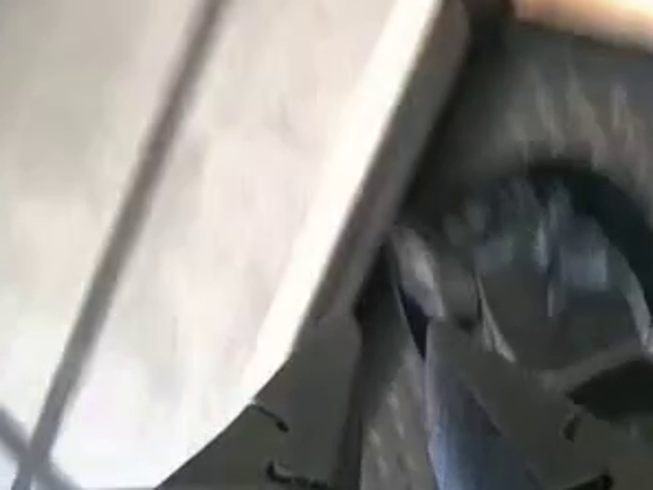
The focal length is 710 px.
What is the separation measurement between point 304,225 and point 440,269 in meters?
1.12

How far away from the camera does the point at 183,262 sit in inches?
60.24

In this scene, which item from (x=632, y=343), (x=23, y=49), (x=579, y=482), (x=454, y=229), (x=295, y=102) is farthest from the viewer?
(x=23, y=49)

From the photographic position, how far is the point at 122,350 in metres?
1.60

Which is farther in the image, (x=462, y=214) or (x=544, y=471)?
(x=462, y=214)

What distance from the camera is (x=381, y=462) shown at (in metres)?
0.26

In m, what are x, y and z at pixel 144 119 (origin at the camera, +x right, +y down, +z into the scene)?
(-0.430, -0.296, 1.674)

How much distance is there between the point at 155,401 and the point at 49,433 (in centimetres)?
36.8

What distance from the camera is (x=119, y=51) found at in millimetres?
1760

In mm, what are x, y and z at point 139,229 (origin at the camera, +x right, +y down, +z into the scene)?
(-425, -36, 1624)

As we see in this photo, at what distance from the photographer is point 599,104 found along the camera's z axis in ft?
0.77

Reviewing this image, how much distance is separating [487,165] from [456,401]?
0.18 meters

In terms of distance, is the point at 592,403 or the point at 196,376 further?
the point at 196,376

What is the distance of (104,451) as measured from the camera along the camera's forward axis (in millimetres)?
1592

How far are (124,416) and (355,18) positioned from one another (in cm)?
97.5

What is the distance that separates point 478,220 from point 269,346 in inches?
3.97

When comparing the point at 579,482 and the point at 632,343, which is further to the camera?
the point at 632,343

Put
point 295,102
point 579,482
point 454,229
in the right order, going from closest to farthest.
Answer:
point 579,482 → point 454,229 → point 295,102

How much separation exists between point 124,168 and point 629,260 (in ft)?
5.20

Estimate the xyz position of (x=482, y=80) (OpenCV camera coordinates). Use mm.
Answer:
(57, -60, 258)

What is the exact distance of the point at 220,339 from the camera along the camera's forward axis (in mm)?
1442

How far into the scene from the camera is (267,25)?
1494 millimetres

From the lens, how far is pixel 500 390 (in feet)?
0.26
